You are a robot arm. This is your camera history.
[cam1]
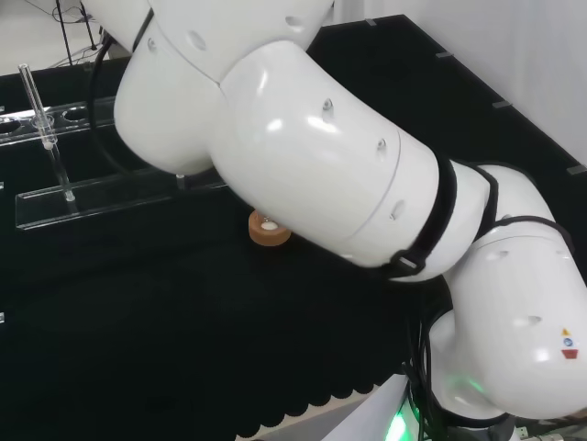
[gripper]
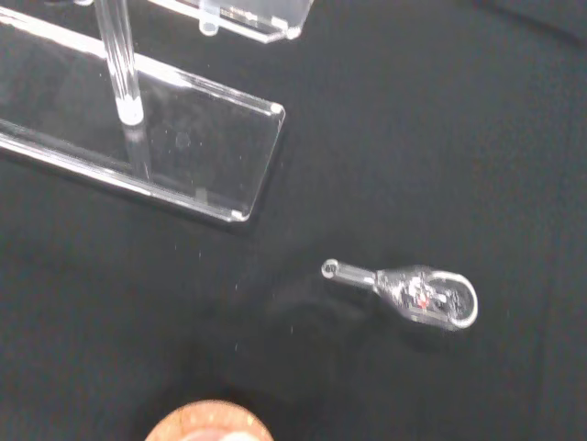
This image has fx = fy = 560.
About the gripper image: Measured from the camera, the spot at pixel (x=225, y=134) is 40.5 centimetres away.
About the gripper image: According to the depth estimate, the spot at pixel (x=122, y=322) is 34.8 centimetres from the camera.
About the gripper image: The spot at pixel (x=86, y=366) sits 33.6 centimetres from the camera.
